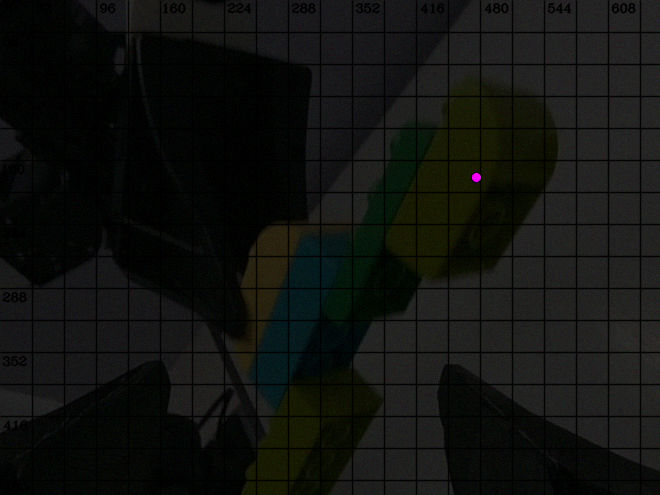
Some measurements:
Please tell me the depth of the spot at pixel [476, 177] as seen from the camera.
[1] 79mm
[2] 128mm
2
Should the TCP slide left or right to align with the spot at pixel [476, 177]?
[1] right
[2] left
1
